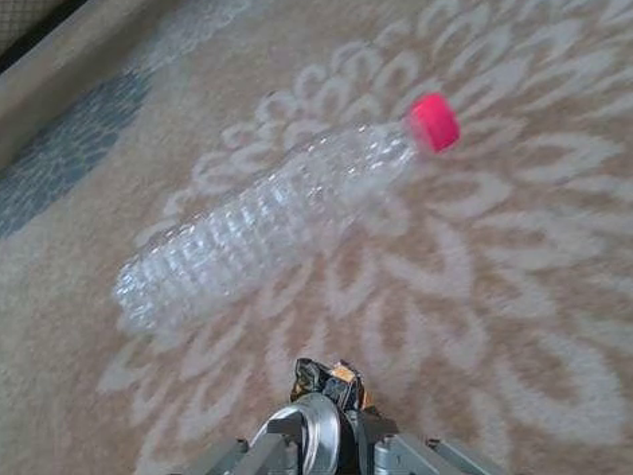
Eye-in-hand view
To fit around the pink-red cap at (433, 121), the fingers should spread 2.4 cm.
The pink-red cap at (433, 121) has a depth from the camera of 29.6 cm.
